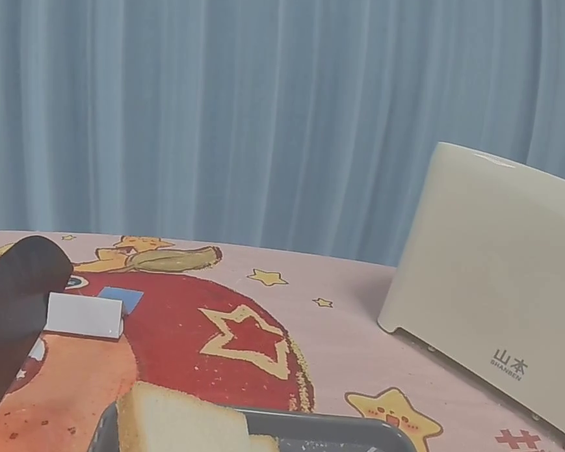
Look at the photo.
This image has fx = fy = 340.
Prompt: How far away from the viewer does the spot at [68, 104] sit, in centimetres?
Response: 81.1 cm.

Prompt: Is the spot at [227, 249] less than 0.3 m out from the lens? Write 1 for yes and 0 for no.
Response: 0

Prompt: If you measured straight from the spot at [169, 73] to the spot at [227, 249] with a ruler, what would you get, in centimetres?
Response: Estimated: 61.2 cm.

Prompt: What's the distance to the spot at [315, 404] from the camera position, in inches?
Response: Somewhere near 7.3 in.

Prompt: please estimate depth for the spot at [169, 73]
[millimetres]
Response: Roughly 828 mm.

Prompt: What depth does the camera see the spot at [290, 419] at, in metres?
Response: Somewhere near 0.152 m.

